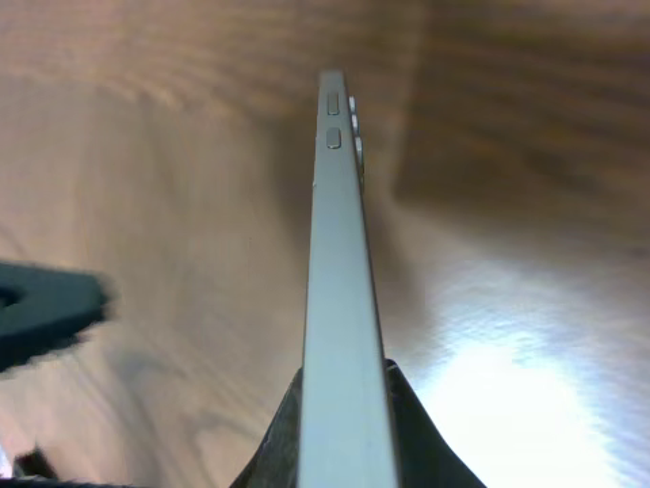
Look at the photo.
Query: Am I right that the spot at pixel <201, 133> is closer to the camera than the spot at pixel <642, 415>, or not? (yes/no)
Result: no
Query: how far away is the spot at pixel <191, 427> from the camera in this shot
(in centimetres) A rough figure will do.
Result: 31 centimetres
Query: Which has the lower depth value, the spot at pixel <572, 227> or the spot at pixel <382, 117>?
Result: the spot at pixel <572, 227>
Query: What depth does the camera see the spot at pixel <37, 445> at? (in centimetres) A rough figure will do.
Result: 47 centimetres
